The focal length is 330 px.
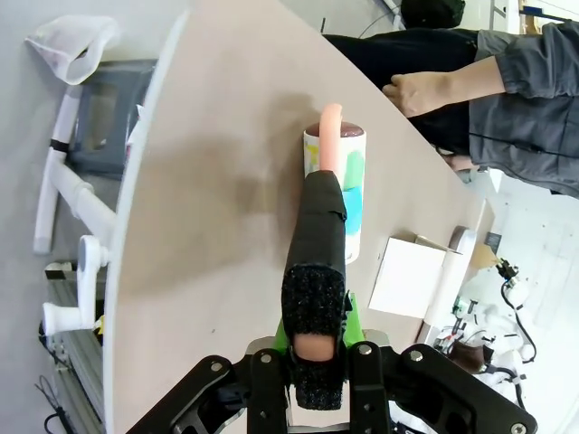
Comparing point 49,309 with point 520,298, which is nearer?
point 49,309

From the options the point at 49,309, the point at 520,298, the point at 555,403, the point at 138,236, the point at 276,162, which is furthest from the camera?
the point at 555,403

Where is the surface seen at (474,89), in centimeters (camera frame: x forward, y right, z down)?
(45.6, 30.0, -24.3)

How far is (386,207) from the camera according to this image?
384mm

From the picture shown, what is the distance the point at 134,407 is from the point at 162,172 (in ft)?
0.521

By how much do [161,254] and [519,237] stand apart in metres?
4.127

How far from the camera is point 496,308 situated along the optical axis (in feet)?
8.699

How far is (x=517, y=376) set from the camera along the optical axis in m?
0.989

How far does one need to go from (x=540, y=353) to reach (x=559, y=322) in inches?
17.40

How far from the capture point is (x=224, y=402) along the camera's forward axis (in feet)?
0.326

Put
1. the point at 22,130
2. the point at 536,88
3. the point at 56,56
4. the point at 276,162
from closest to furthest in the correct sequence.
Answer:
the point at 276,162
the point at 536,88
the point at 56,56
the point at 22,130

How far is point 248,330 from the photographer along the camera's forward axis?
253mm

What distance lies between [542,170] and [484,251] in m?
1.758

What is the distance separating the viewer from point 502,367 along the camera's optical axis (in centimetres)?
102.6

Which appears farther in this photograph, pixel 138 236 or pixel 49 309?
pixel 49 309

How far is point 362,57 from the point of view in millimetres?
618

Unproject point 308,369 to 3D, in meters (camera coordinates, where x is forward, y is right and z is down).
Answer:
(0.112, 0.005, 0.050)

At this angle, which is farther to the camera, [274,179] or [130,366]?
[274,179]

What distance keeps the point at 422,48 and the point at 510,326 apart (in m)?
2.663

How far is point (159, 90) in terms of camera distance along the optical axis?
0.143 m

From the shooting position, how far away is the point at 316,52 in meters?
0.212

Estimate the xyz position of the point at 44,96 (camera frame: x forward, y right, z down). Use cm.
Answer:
(64.5, -68.5, -37.5)

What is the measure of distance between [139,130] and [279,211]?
118 mm
